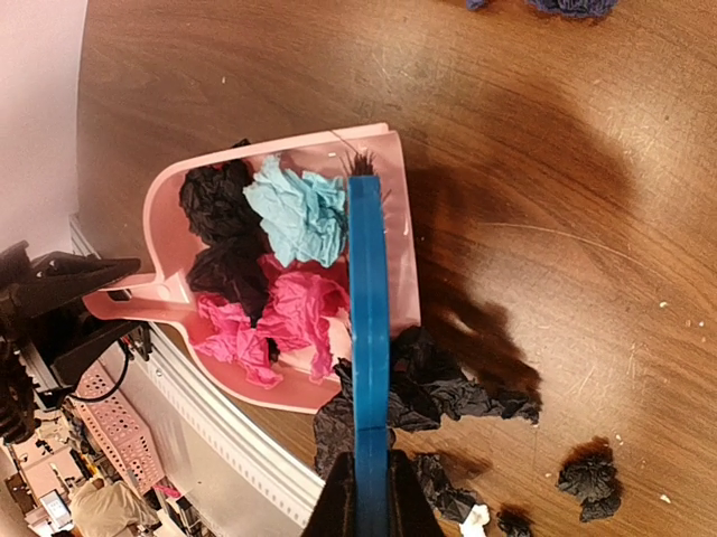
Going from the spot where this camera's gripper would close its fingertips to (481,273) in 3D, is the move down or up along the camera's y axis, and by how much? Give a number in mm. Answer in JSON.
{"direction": "up", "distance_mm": 51}

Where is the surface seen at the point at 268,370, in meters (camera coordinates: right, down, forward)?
(-0.051, 0.056, 0.192)

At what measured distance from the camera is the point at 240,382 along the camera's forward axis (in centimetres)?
20.4

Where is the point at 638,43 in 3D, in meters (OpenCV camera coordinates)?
(0.106, -0.087, 0.103)

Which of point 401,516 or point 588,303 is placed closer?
point 401,516

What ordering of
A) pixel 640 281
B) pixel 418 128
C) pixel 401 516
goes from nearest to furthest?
1. pixel 401 516
2. pixel 640 281
3. pixel 418 128

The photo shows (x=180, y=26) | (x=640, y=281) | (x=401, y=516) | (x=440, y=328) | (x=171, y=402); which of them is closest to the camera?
(x=401, y=516)

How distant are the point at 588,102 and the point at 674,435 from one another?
16.5 centimetres

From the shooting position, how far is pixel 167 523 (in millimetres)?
786

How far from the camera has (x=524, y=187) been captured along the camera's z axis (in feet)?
0.49

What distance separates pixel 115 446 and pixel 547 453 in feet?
2.19

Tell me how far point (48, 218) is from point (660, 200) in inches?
29.23

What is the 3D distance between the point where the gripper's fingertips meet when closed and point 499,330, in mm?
107

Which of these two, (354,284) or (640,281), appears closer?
(354,284)

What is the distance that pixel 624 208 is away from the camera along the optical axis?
0.13 m

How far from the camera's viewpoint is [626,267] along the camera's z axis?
0.13m

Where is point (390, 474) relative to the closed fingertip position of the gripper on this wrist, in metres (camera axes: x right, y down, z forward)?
(0.004, -0.007, -0.014)

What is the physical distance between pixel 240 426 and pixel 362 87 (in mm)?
337

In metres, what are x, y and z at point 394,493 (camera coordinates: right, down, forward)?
(0.007, 0.049, 0.071)

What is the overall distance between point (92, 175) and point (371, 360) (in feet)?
1.70

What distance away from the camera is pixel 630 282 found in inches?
5.26

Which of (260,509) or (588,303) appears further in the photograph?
(260,509)

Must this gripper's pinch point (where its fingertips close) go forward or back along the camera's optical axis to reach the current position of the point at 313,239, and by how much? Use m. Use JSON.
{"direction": "forward", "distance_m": 0.050}

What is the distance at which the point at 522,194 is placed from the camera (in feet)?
0.49

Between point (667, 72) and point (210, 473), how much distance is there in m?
0.63

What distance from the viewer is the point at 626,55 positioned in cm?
10.7

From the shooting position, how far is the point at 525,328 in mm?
167
